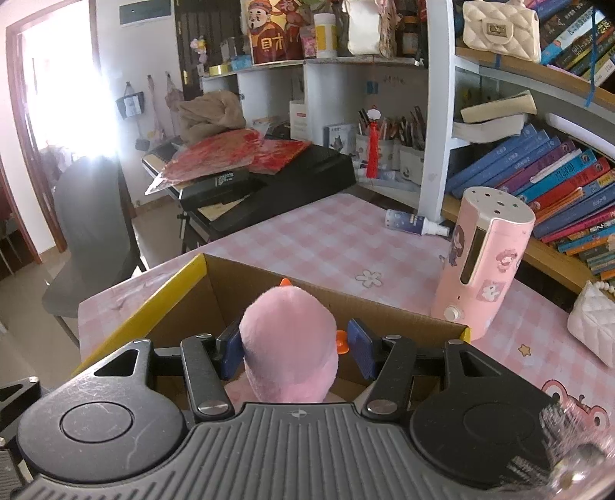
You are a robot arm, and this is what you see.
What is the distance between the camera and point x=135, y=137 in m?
~1.977 metres

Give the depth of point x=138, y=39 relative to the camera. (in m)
~1.555 metres

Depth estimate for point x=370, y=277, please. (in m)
~0.391 metres

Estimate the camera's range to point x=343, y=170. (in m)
~0.630 metres

